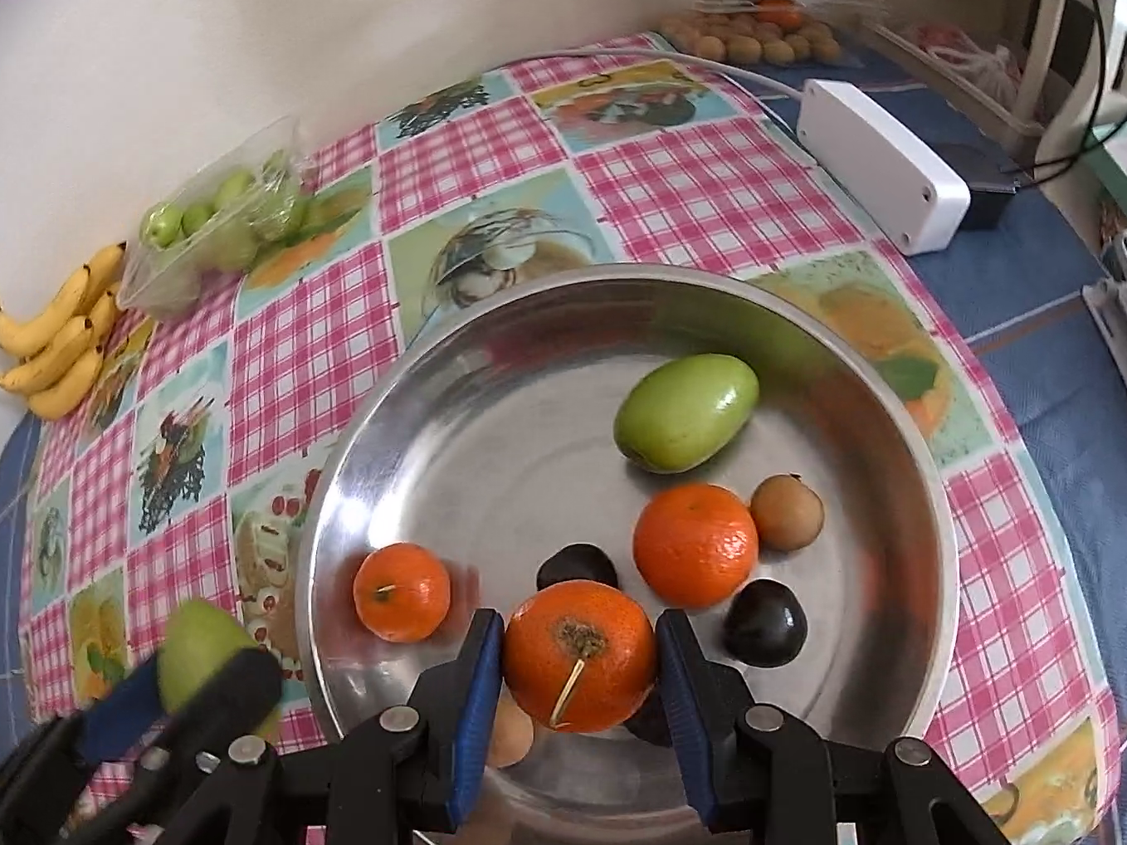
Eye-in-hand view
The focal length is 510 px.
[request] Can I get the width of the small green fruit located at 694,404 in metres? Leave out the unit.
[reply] 0.036
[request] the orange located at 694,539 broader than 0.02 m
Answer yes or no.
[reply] Yes
